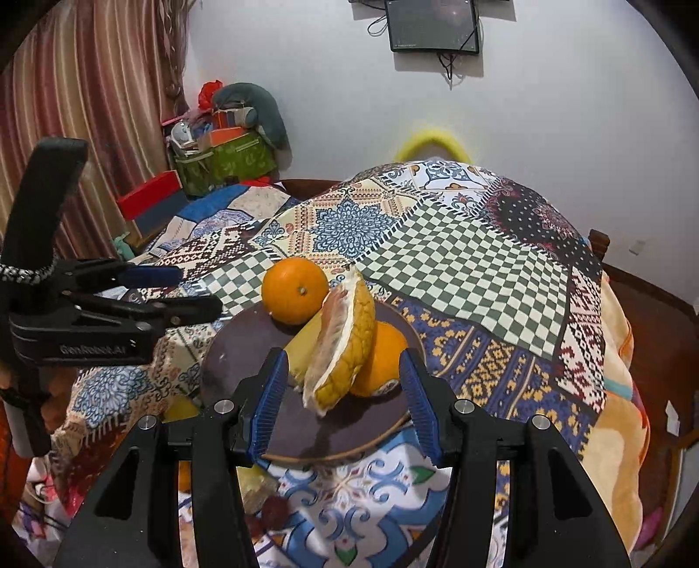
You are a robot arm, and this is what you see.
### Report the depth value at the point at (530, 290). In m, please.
~0.262 meters

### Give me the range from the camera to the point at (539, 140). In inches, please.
~32.4 inches

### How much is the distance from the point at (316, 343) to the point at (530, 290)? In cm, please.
~25.2 centimeters

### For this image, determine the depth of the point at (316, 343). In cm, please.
~18.9 centimeters

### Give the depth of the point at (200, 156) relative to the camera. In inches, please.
~49.7 inches

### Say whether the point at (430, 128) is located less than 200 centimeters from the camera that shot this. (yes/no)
yes

